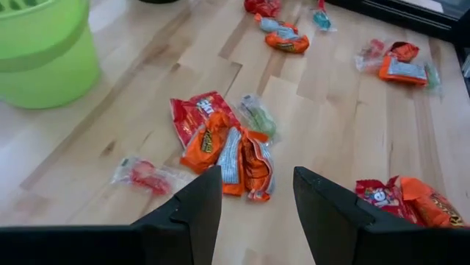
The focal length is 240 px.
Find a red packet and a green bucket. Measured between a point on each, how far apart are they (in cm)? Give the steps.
Red packet: at (192, 111), depth: about 28.8 cm
Green bucket: at (49, 68), depth: about 22.7 cm
Difference across the image: about 13.1 cm
Depth difference = 28.8 - 22.7 = 6.1 cm
Straight-line distance = sqrt(difference across the image^2 + depth difference^2) = sqrt(13.1^2 + 6.1^2) = 14.5 cm
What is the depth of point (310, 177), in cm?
9.2
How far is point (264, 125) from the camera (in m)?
0.293
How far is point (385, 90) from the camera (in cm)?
37.0
